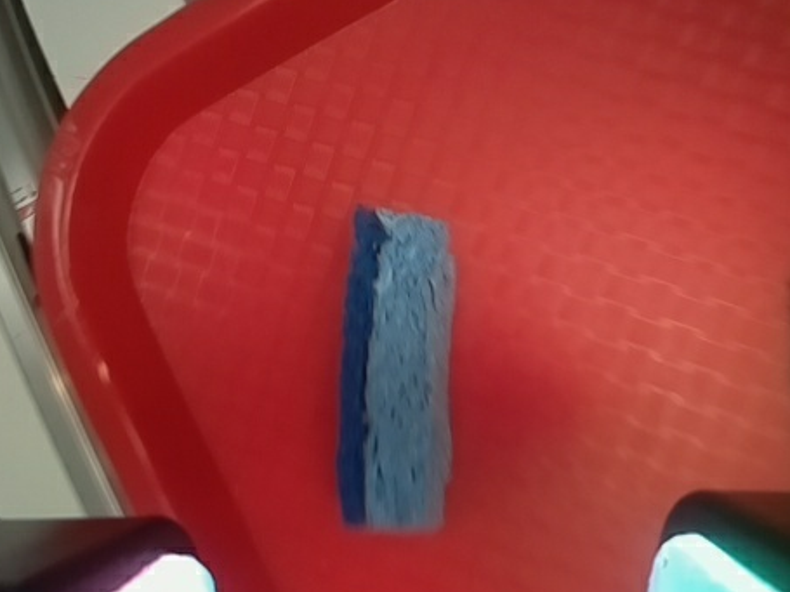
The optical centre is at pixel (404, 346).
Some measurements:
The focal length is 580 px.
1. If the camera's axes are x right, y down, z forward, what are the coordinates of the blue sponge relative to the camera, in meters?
(-0.002, 0.004, 0.119)
